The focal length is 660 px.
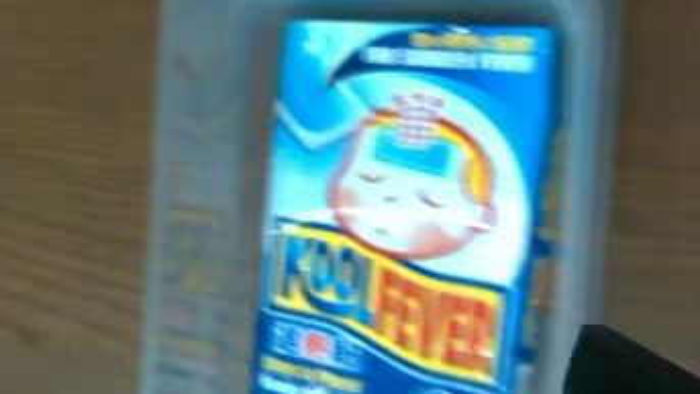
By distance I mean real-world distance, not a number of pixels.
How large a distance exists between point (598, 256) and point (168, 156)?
194 millimetres

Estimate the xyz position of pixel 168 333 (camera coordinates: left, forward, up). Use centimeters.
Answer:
(9.2, 33.1, -6.9)

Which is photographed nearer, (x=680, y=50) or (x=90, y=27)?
(x=680, y=50)

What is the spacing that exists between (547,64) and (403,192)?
6.9 centimetres

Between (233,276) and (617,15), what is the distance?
197 millimetres

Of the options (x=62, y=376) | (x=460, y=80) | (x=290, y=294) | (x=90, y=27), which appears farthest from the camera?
(x=62, y=376)

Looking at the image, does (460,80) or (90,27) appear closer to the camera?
(460,80)

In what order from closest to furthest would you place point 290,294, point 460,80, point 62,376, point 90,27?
point 460,80, point 290,294, point 90,27, point 62,376

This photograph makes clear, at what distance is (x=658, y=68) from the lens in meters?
0.264

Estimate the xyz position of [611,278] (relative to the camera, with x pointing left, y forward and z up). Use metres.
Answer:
(-0.098, 0.277, -0.030)

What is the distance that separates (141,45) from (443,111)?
159 millimetres

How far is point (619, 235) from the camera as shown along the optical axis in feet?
0.901

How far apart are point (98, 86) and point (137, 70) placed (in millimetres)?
25

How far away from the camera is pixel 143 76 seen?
32.1 centimetres

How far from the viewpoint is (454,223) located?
0.257 metres

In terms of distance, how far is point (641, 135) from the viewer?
0.268m

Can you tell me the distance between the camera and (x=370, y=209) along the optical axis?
263 mm

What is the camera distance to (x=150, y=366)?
336 millimetres

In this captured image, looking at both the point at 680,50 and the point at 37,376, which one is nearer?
the point at 680,50

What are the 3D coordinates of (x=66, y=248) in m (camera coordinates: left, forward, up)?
(0.153, 0.343, -0.028)

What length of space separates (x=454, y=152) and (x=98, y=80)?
18.8 centimetres

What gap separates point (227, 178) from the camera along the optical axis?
1.029 ft

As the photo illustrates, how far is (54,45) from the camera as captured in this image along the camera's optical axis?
13.11 inches
